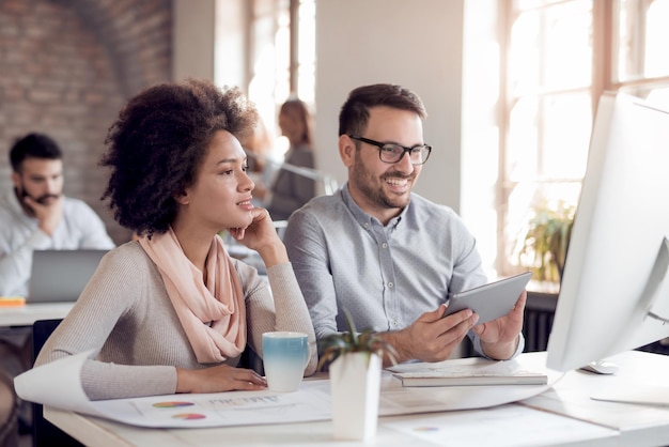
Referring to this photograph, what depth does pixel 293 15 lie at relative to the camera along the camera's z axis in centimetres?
548

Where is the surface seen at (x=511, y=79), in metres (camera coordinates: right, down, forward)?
(0.80, -0.65, 3.94)

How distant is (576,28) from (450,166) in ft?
2.56

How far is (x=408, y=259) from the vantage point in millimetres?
2188

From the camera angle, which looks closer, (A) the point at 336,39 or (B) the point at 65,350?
(B) the point at 65,350

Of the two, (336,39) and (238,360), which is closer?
(238,360)

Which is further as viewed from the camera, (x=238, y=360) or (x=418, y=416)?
(x=238, y=360)

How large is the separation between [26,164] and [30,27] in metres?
3.59

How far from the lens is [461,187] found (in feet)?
12.4

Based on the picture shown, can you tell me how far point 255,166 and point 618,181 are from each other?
3.98 m

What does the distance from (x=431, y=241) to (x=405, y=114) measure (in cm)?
33

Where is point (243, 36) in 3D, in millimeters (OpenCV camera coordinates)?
(-641, -1309, 6094)

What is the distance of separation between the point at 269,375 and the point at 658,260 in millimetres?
654

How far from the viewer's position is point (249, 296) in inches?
71.4

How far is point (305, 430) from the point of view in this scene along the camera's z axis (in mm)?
1209

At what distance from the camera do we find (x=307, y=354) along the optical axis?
1496mm

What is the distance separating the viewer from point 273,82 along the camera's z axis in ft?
19.1

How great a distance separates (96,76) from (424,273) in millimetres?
5550

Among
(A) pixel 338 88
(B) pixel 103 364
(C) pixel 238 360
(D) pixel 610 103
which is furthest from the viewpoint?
(A) pixel 338 88

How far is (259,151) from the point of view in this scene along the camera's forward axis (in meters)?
5.10

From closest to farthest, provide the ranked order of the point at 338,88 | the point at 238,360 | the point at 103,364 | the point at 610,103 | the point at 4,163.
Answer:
1. the point at 610,103
2. the point at 103,364
3. the point at 238,360
4. the point at 338,88
5. the point at 4,163

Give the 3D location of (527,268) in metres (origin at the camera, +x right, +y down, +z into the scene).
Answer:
(0.84, 0.20, 3.76)

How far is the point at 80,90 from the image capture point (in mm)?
7047
